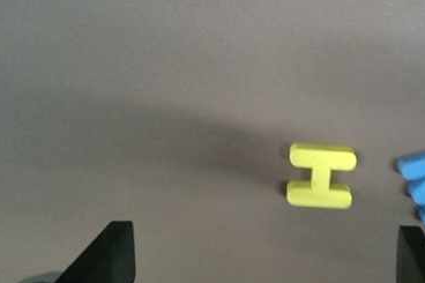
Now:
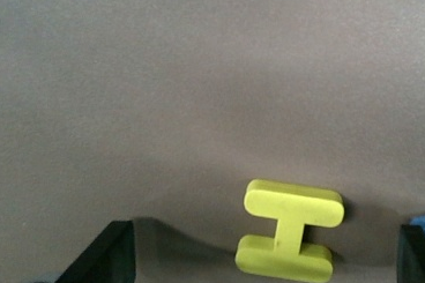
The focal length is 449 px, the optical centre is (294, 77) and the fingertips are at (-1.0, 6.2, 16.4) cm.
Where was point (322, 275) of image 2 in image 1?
[345, 203]
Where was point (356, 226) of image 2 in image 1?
[364, 167]
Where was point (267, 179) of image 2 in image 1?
[302, 142]
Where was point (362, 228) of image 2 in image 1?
[368, 168]
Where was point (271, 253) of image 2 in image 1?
[310, 191]
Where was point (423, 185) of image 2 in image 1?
[406, 137]
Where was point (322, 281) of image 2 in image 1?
[346, 207]
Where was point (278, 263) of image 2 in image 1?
[315, 197]
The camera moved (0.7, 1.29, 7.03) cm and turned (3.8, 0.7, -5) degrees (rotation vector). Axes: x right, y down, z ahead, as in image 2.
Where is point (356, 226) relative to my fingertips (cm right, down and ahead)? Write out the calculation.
Same point in image 1: (364, 167)
Lens distortion: small
With the camera's turn undone = (364, 167) rotated by (-3.8, -0.7, 5) degrees = (350, 204)
Disparity in y = 204 − 226 = -22 px
Pixels from centre = 204 − 77 = 127 px
Depth = (focal length × move down − pixels from centre × move ahead) / disparity = (449 × 1.29 − 127 × 7.03) / (-22) = (579.21 − 892.81) / (-22) = -313.6 / (-22) = 14.3 cm
Right of the camera = (x − centre x) × depth / focal length = (356 − 294) × 14.3 / 449 = 2.0 cm
Down from the camera = (y − centre y) × depth / focal length = (226 − 77) × 14.3 / 449 = 4.7 cm
Offset = (right, down, depth) − fingertips = (2.0, 4.7, 14.3) − (-1.0, 6.2, 16.4) = (3.0, -1.5, -2.1) cm
Would the fingertips close on that exact spot? maybe
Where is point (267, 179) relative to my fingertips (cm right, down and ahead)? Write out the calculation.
Same point in image 1: (302, 142)
Lens distortion: small
With the camera's turn undone = (302, 142) rotated by (-3.8, -0.7, 5) degrees = (290, 173)
Disparity in x = 290 − 267 = 23 px
Pixels from centre = 290 − 294 = -4 px
Depth = (focal length × move right − pixels from centre × move ahead) / disparity = (449 × 0.7 − (-4) × 7.03) / 23 = (314.3 − (-28.12)) / 23 = 342.42 / 23 = 14.9 cm
Right of the camera = (x − centre x) × depth / focal length = (267 − 294) × 14.9 / 449 = -0.9 cm
Down from the camera = (y − centre y) × depth / focal length = (179 − 77) × 14.9 / 449 = 3.4 cm
Offset = (right, down, depth) − fingertips = (-0.9, 3.4, 14.9) − (-1.0, 6.2, 16.4) = (0.1, -2.8, -1.5) cm
Would the fingertips close on that exact spot? no
